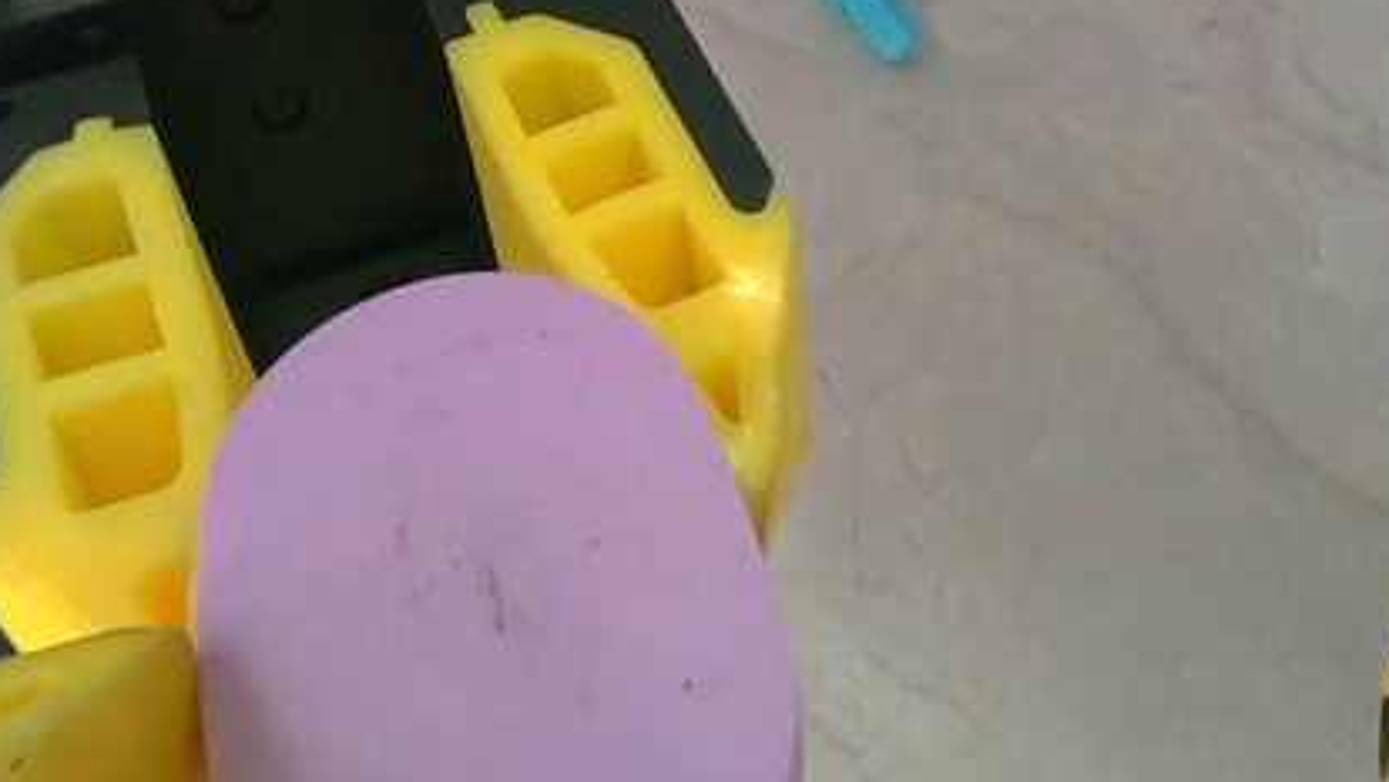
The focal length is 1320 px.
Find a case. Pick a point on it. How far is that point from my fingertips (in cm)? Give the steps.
Where the fingertips would meet: pixel (793, 696), depth ≈ 9.3 cm
Case: pixel (494, 649), depth ≈ 9.0 cm
Forward = object depth − fingertip depth = 9.0 − 9.3 = -0.3 cm
Right of the fingertips ≈ -2.0 cm
Down from the fingertips ≈ -0.4 cm
Straight-line distance = √(forward² + right² + down²) = √((-0.3)² + (-2.0)² + (-0.4)²) = 2.1 cm
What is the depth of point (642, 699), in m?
0.089
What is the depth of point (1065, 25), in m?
0.587
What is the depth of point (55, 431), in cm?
11.1
